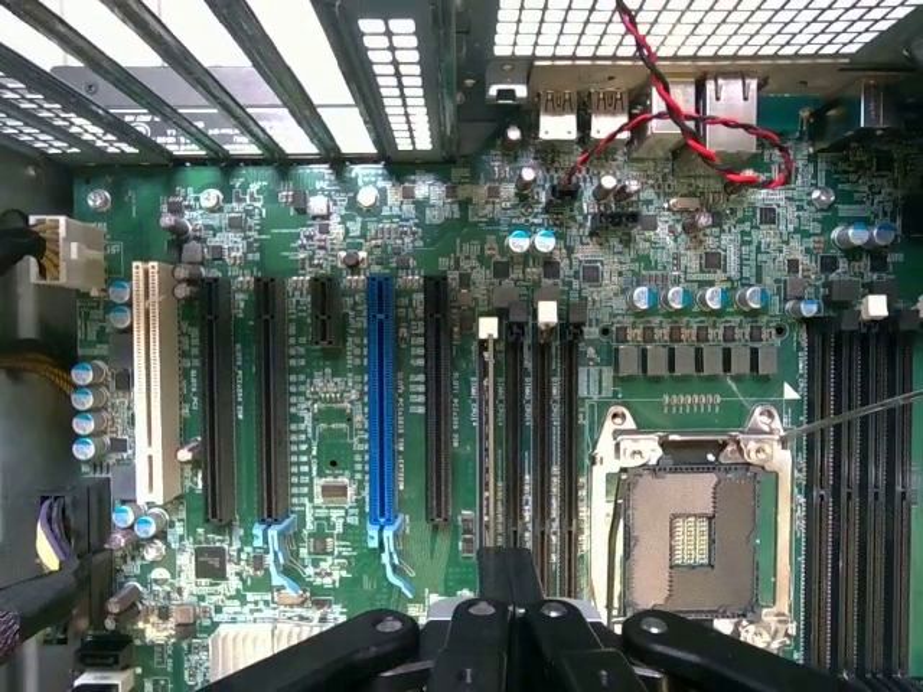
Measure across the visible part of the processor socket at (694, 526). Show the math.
True size ~ 7.8 cm
Endpoints: (590, 526), (792, 526)
Size in pixels = 792 - 590 = 202 px
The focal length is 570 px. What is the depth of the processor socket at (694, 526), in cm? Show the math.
Distance from the camera = focal length * true size / size in pixels = 570 * 7.8 / 202 = 22.0 cm
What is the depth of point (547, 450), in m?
0.209
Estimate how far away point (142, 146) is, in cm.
19.4
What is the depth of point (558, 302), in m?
0.207
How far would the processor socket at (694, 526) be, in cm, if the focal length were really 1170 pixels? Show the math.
Distance from the camera = focal length * true size / size in pixels = 1170 * 7.8 / 202 = 45.2 cm
